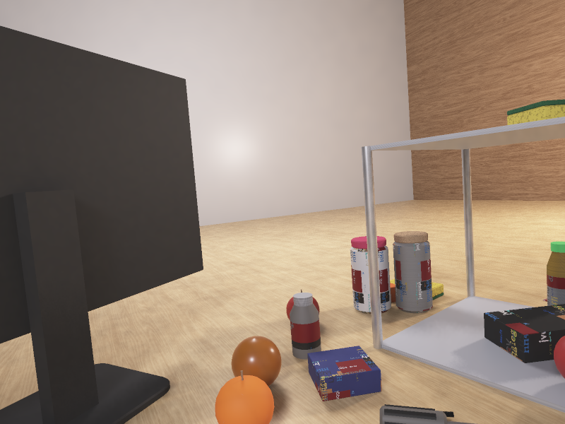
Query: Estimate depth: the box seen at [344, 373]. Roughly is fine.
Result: 47 cm
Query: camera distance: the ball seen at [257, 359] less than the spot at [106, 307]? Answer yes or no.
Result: Yes
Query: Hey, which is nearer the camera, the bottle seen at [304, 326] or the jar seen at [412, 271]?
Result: The bottle
